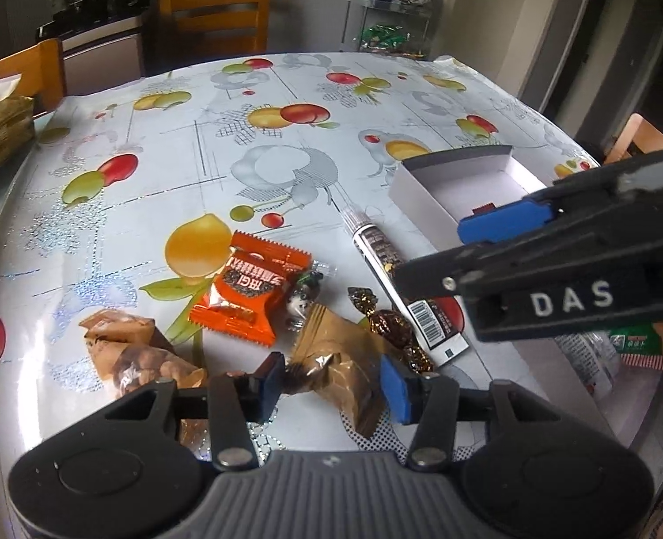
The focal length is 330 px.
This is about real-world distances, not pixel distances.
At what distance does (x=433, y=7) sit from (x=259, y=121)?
5.171 ft

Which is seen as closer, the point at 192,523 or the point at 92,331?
the point at 192,523

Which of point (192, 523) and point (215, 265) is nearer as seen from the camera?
point (192, 523)

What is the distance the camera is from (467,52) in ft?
5.42

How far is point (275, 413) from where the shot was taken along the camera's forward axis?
0.548ft

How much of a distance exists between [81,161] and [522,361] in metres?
0.48

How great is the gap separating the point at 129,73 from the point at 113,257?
0.95 metres

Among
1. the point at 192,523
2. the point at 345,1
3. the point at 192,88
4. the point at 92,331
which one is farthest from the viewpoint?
the point at 345,1

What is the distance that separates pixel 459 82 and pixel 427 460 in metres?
0.70

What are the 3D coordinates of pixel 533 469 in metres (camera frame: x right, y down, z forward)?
(0.041, 0.039, 0.047)

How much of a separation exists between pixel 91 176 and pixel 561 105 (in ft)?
12.20

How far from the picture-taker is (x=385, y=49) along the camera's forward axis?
1207 millimetres

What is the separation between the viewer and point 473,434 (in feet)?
0.55

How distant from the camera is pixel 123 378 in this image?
0.13 m

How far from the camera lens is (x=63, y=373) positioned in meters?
0.15

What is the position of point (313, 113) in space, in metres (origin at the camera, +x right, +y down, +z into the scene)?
(-0.022, -0.194, 0.375)

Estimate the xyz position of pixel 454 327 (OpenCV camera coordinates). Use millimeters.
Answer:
(83, 39, 208)

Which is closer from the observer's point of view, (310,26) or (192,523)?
(192,523)

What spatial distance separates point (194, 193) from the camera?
0.27 metres

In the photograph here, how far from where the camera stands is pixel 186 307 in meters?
0.20

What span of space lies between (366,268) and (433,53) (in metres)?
1.77

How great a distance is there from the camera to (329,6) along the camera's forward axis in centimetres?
110.5

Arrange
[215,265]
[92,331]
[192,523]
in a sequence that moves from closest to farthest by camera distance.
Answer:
1. [192,523]
2. [92,331]
3. [215,265]
